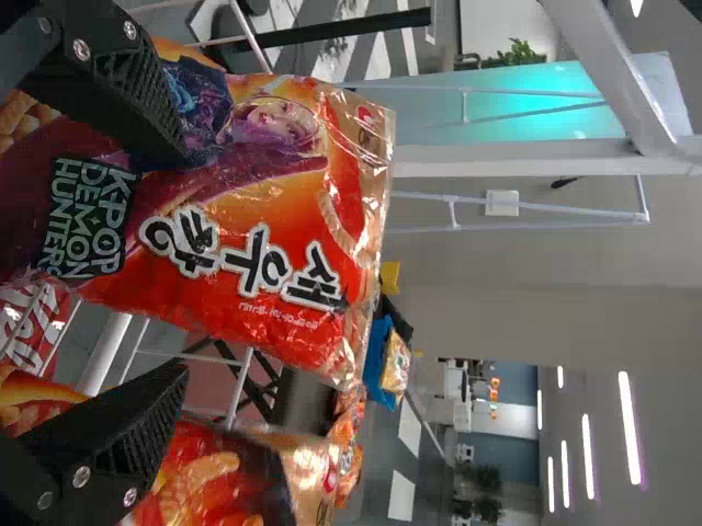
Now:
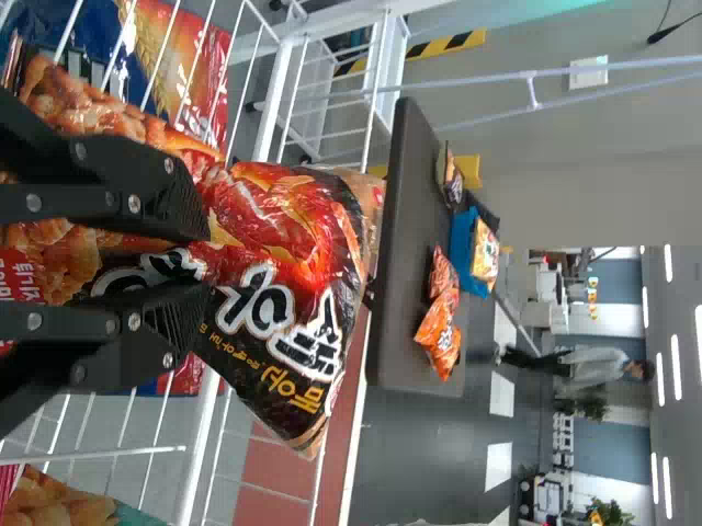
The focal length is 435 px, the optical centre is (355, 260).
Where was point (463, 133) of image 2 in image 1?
[386, 239]
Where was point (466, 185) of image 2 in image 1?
[384, 291]
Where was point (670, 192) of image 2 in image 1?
[567, 321]
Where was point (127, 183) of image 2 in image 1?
moved
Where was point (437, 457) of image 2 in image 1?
out of view
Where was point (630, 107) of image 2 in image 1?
[536, 241]
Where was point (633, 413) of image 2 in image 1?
[525, 519]
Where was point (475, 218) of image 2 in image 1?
[389, 328]
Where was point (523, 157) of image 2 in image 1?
[440, 271]
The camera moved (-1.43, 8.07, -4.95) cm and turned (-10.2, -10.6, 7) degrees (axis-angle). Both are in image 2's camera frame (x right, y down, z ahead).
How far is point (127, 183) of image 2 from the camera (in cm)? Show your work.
In image 1: it moved, so can't triangulate
Depth by eye: about 12.5 cm
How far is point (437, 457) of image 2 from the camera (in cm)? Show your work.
In image 1: out of view, so can't triangulate
Depth by eye: about 366.5 cm
